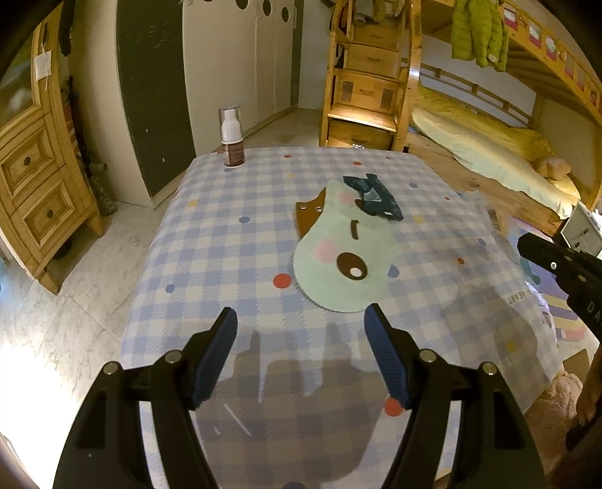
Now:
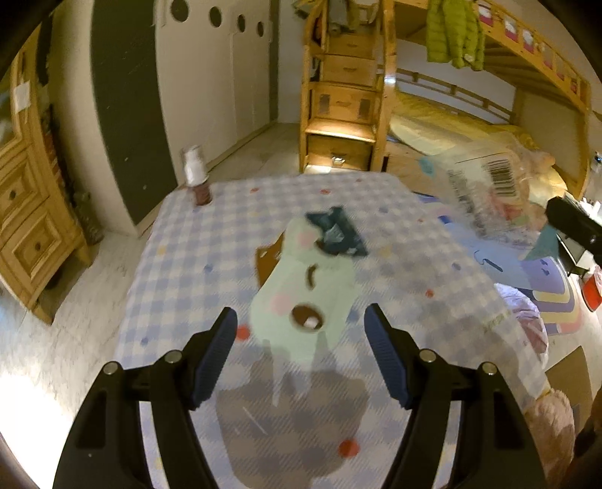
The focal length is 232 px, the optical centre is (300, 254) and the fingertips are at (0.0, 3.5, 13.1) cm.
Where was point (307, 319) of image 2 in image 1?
[351, 268]
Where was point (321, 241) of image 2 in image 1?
[361, 200]
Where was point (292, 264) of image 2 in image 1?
[336, 216]
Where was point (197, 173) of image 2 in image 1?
[234, 132]
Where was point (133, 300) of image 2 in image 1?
[158, 251]
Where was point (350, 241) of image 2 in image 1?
[388, 204]
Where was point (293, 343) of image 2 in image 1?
[338, 290]
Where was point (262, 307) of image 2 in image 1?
[306, 252]
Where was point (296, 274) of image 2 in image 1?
[340, 225]
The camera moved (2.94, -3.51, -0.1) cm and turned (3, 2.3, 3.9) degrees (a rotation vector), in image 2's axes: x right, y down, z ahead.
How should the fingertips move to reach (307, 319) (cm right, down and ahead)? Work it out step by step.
In image 1: (351, 268)
Lens distortion: small
Without the rotation = (351, 268) rotated by (-3, -2.3, -3.9) degrees = (343, 277)
Disparity in y = 277 − 319 = -42 px
Pixels from centre = 277 − 254 = 23 px
Depth = (focal length × move down − pixels from centre × move ahead) / disparity = (232 × (-3.51) − 23 × (-0.1)) / (-42) = (-814.32 − (-2.3)) / (-42) = -812.02 / (-42) = 19.3 cm
Right of the camera ≈ 0.6 cm
Down from the camera ≈ 5.6 cm
From the fingertips = (right, down, depth) − fingertips = (0.6, 5.6, 19.3) − (0.0, 3.5, 13.1) = (0.6, 2.1, 6.2) cm
Between the fingers? no
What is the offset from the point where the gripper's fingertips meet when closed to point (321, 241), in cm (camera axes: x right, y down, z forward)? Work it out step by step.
In image 1: (361, 200)
Lens distortion: too large to triangulate
Depth ≈ 24.5 cm
Right of the camera = (x − centre x) × depth / focal length = (321 − 300) × 24.5 / 232 = 2.2 cm
Down from the camera = (y − centre y) × depth / focal length = (241 − 254) × 24.5 / 232 = -1.4 cm
From the fingertips = (right, down, depth) − fingertips = (2.2, -1.4, 24.5) − (0.0, 3.5, 13.1) = (2.2, -4.9, 11.4) cm
Between the fingers? no
